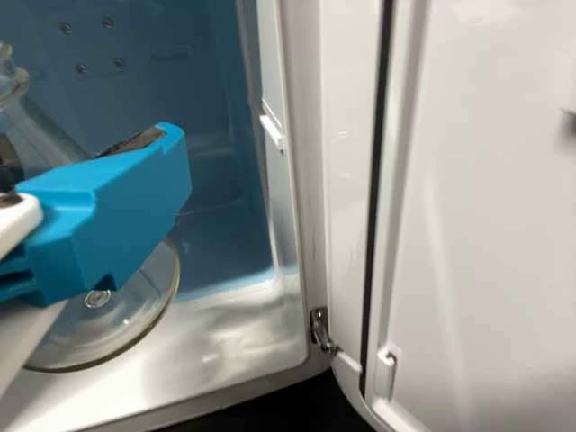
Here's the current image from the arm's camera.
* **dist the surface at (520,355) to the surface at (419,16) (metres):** 0.119
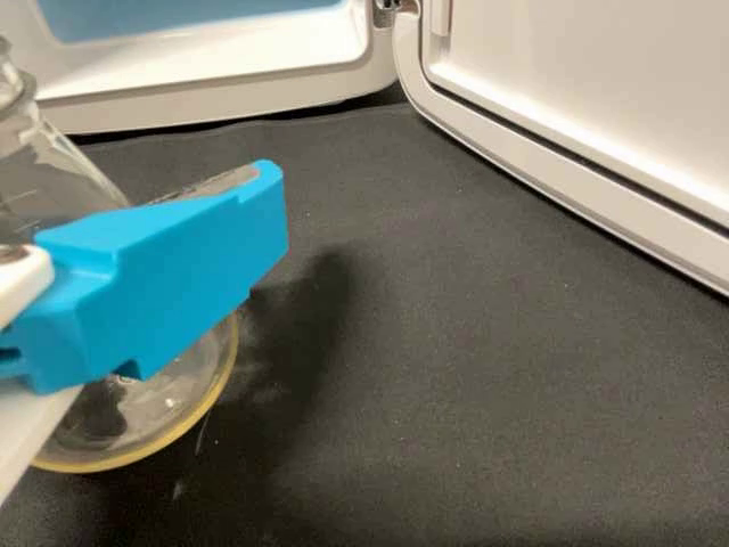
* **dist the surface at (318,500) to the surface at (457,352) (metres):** 0.070
